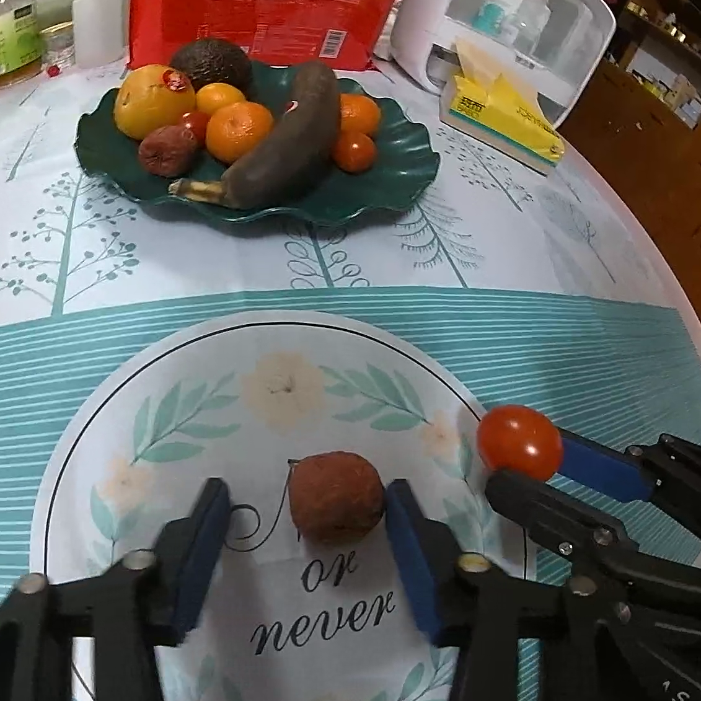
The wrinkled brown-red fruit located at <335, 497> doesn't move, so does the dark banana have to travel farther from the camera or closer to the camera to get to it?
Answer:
Closer
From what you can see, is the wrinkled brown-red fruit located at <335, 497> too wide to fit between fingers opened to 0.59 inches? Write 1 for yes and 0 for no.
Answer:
1
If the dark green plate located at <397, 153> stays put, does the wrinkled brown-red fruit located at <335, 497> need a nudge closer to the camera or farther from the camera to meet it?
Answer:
Farther
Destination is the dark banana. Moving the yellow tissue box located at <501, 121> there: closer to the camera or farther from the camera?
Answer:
Closer
